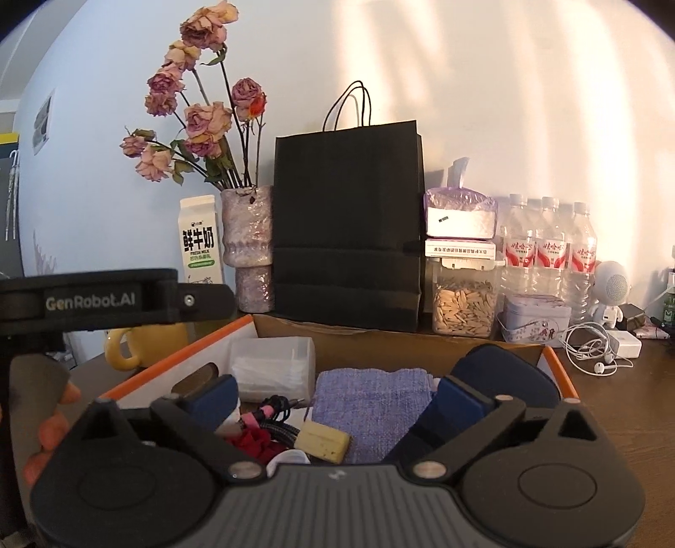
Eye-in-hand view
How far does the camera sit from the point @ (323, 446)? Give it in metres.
0.186 meters
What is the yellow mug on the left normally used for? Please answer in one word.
Drinking
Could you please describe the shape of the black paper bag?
The black bag is an upright rectangle with looped handles on top.
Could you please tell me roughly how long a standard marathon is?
About 42 kilometres
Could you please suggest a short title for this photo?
Open box on a cluttered table
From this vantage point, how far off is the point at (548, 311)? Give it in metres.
0.389 meters
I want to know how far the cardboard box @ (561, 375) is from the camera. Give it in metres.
0.197 meters
